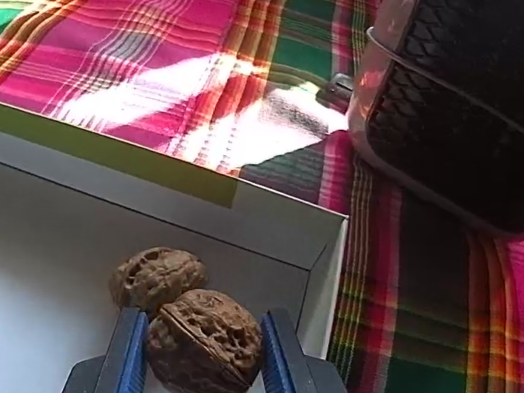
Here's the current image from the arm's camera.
Euclidean the brown wrinkled walnut @ (154,277)–the small heater @ (508,63) (metres) ... 0.144
the dark walnut @ (204,340) breadth (metres) ... 0.028
the small heater vs the dark walnut @ (204,340) farther ... small heater
the brown wrinkled walnut @ (154,277) range from camera (metres) ... 0.131
